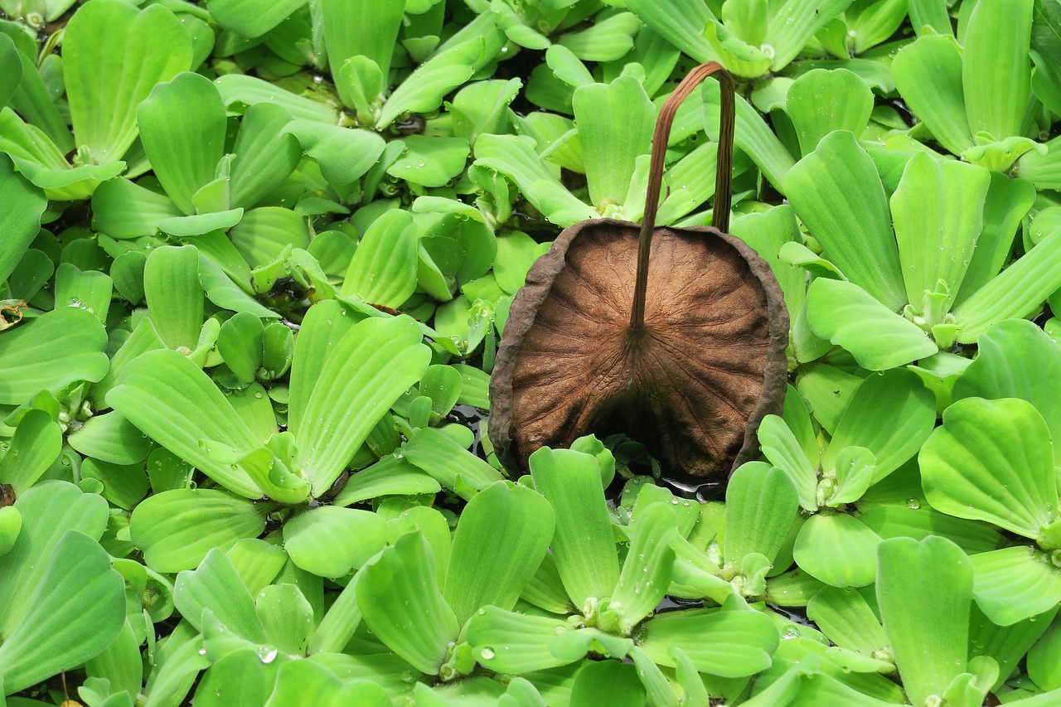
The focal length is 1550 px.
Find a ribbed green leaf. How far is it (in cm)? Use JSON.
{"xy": [358, 393], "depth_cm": 57.5}
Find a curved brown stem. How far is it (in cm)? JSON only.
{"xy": [658, 172], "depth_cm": 55.4}
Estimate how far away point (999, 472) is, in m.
0.548
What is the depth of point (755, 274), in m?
0.575
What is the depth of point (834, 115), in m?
0.641
